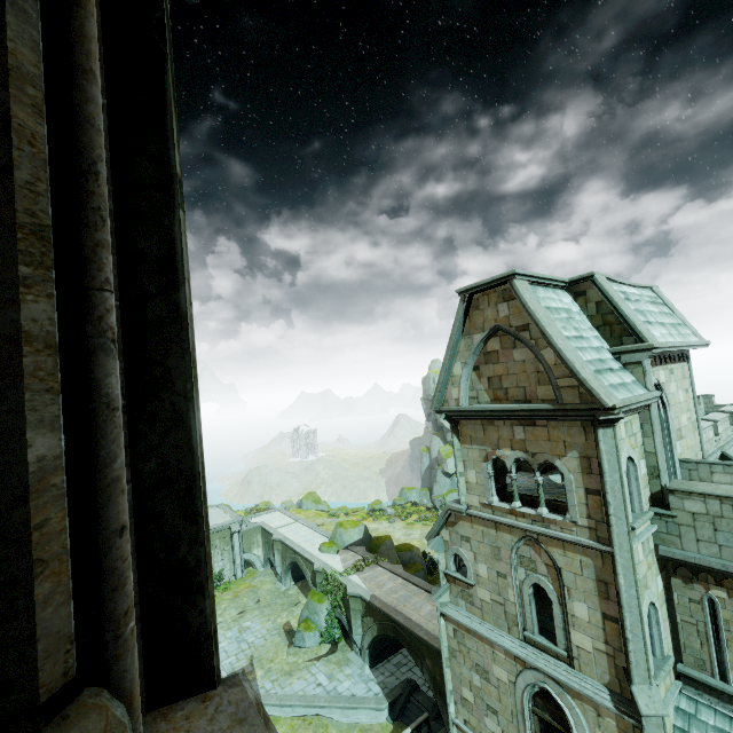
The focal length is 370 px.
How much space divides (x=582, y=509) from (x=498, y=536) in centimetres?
358

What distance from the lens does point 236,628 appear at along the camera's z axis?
1233 inches

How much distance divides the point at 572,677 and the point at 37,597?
16.0 metres

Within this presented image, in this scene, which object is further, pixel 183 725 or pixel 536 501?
pixel 536 501

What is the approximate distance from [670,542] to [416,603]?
17.4 metres

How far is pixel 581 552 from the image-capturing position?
1132 centimetres

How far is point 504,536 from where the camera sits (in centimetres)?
1349

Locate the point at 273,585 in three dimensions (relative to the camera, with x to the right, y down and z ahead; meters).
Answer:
(-9.56, 22.46, 37.53)

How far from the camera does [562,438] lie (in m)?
11.6

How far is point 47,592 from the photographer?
743 millimetres

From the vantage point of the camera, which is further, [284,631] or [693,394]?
[284,631]

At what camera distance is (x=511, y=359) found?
12.9m

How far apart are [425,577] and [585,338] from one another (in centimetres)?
3135

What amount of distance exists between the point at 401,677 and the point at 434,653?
6.57 meters

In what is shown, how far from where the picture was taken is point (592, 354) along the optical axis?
11844mm

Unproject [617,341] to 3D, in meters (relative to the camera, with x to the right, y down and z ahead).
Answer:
(8.76, -0.86, 12.77)

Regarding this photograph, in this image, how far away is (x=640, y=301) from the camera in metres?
14.4

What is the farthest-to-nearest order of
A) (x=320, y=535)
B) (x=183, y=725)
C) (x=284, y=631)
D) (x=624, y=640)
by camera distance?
(x=320, y=535) > (x=284, y=631) > (x=624, y=640) > (x=183, y=725)

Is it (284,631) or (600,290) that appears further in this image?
(284,631)

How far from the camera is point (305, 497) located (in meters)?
62.1

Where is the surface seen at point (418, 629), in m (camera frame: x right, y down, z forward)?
(3.01, 15.20, 21.19)

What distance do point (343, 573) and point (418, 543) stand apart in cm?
1776

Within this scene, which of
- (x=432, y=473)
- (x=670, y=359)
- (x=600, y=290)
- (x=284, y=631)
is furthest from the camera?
(x=432, y=473)
